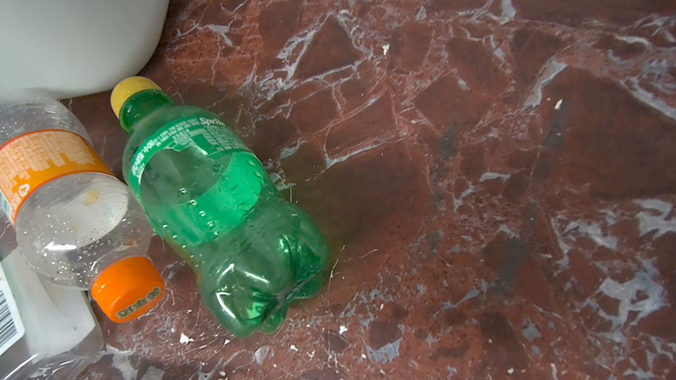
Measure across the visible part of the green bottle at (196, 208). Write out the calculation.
Real size ≈ 5.8 cm
Edges: (163, 238), (256, 156)
Size in the image = √((256 - 163)² + (238 - 156)²) = 124 px
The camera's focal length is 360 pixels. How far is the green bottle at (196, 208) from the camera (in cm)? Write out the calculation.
Depth = focal length × real size / size in the image = 360 × 5.8 / 124 = 16.8 cm
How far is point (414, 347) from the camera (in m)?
0.181
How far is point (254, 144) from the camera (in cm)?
22.9
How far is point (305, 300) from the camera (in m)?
0.200
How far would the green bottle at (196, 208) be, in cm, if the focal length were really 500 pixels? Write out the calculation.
Depth = focal length × real size / size in the image = 500 × 5.8 / 124 = 23.4 cm
